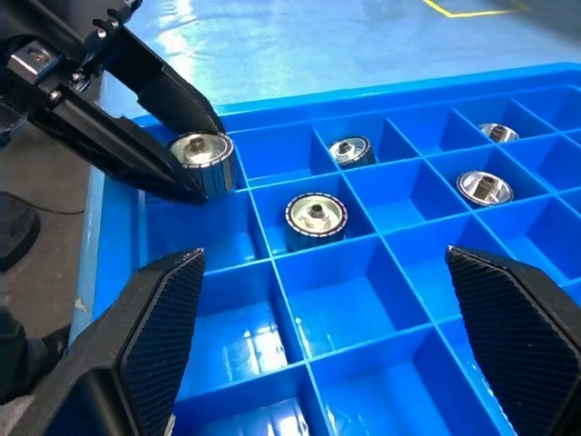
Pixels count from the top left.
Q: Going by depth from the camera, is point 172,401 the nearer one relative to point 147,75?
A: Yes.
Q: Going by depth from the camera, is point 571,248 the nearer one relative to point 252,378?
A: No.
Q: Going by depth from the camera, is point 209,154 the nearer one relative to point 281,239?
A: Yes.
